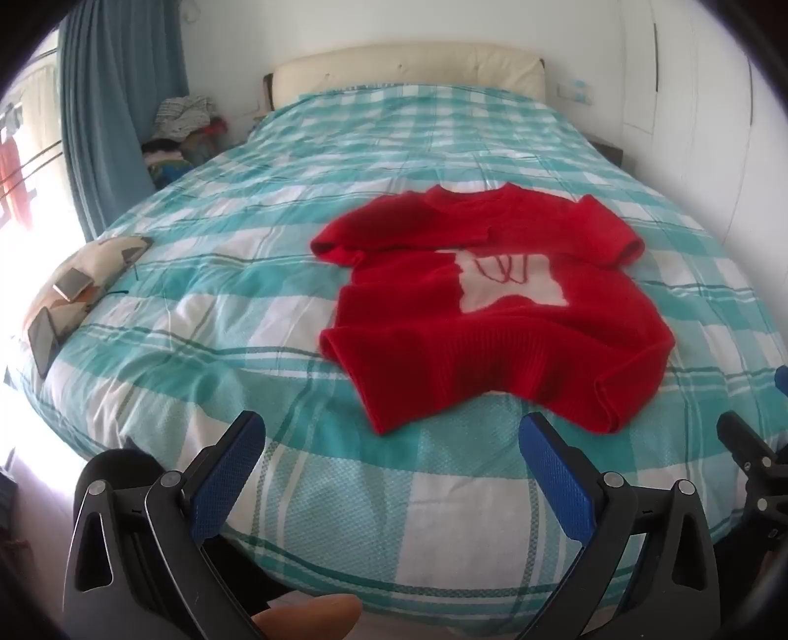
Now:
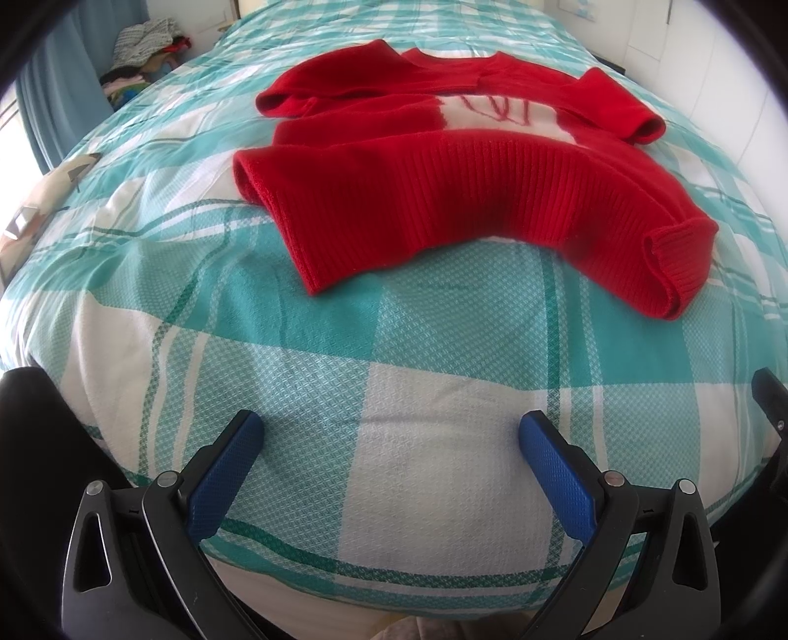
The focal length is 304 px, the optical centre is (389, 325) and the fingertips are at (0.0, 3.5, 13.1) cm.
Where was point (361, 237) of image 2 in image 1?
[408, 399]
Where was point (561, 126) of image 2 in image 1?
[552, 275]
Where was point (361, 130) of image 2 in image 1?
[403, 301]
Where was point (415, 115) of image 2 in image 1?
[441, 286]
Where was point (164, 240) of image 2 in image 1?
[250, 369]
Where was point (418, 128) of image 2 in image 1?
[444, 310]
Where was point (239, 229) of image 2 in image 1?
[319, 379]
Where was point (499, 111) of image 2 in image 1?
[504, 270]
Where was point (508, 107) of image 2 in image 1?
[510, 265]
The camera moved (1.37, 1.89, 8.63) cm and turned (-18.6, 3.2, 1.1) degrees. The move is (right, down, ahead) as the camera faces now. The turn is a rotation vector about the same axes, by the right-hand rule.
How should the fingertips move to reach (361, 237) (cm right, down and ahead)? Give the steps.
In image 1: (408, 399)
Lens distortion: small
Corrected for the turn = (408, 399) rotated by (18.6, -3.2, -1.1) degrees = (391, 299)
Shift in y = 299 - 237 = 62 px
Pixels from centre = 299 - 325 = -26 px
Depth = (focal length × move down - pixels from centre × move ahead) / shift = (304 × 1.89 - (-26) × 8.63) / 62 = (574.56 - (-224.38)) / 62 = 798.94 / 62 = 12.9 cm
Right of the camera ≈ -1.3 cm
Down from the camera ≈ -3.9 cm
Offset = (right, down, depth) - fingertips = (-1.3, -3.9, 12.9) - (0.0, 3.5, 13.1) = (-1.3, -7.4, -0.2) cm
Would the fingertips close on that exact spot? no
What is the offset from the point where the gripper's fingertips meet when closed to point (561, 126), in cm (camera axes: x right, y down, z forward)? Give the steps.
In image 1: (552, 275)
Lens distortion: too large to triangulate
Depth by eye ≈ 18.9 cm
Right of the camera ≈ 14.8 cm
Down from the camera ≈ -17.2 cm
Offset = (right, down, depth) - fingertips = (14.8, -17.2, 18.9) - (0.0, 3.5, 13.1) = (14.8, -20.7, 5.8) cm
Would the fingertips close on that exact spot? no
